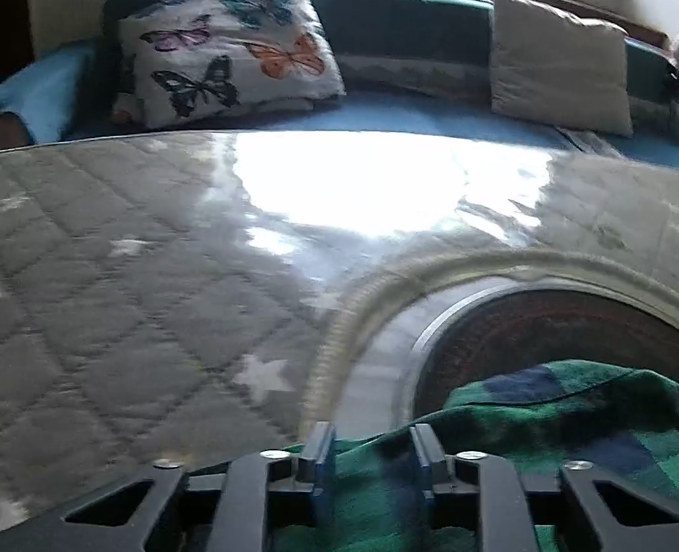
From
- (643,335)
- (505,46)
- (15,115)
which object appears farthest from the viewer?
(505,46)

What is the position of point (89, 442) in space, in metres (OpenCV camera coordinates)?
(-0.110, 0.069, 0.184)

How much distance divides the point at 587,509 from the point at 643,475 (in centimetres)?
13.2

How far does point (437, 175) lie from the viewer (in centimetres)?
39.8

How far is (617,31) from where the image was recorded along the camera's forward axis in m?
1.501

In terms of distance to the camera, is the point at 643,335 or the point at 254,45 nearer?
the point at 643,335

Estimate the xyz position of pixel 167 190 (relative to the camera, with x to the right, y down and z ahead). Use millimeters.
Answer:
(-129, -65, 350)

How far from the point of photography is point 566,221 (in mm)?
362

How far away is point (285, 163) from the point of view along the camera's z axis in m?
0.394

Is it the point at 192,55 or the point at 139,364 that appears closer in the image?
the point at 139,364

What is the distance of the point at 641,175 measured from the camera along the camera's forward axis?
1.546 feet

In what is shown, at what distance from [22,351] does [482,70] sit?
179.9cm

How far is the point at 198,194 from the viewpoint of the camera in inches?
13.68

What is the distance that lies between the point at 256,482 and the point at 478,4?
1869mm

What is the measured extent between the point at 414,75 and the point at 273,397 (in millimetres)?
1679

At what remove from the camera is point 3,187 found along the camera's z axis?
353mm

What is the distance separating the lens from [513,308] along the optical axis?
0.904ft

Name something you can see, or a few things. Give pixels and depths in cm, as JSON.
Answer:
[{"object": "butterfly pillow", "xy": [231, 50], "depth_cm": 129.9}, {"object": "grey quilted table cover", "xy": [73, 281], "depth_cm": 26.4}, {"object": "beige cushion", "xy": [560, 64], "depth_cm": 155.7}]
